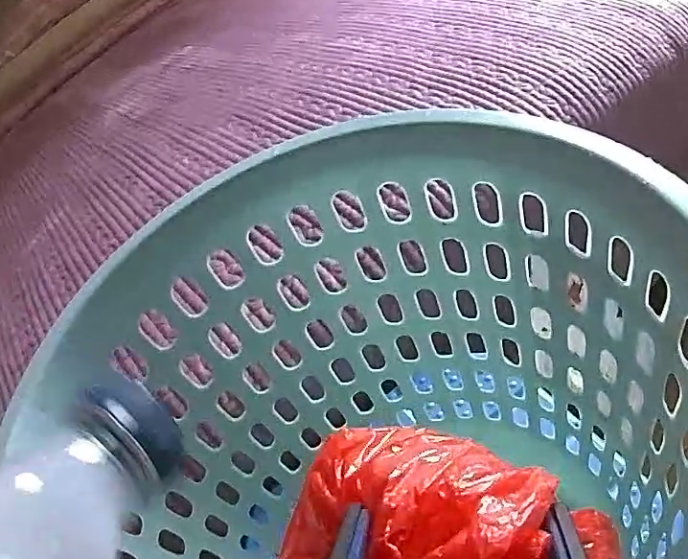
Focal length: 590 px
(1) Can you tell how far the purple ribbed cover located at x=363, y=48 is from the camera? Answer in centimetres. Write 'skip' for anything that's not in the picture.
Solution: 72 cm.
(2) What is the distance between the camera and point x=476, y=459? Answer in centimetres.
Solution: 12 cm.
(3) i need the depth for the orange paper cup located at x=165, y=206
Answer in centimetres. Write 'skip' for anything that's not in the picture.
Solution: skip
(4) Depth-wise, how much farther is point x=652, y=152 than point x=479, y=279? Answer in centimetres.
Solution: 35 cm.
